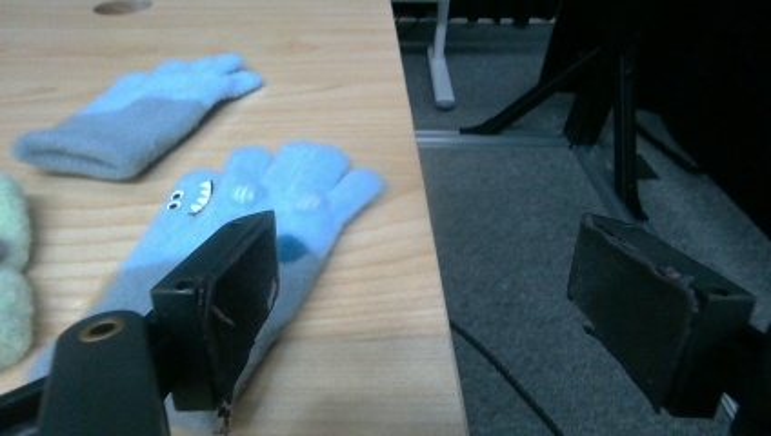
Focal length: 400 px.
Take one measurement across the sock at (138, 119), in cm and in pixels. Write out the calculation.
True span ~ 12.7 cm
Endpoints: (53, 170), (241, 59)
Apparent span = sqrt((241 - 53)**2 + (170 - 59)**2) = 218 px
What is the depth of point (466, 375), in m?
0.750
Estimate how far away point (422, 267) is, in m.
0.153
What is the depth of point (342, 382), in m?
0.121
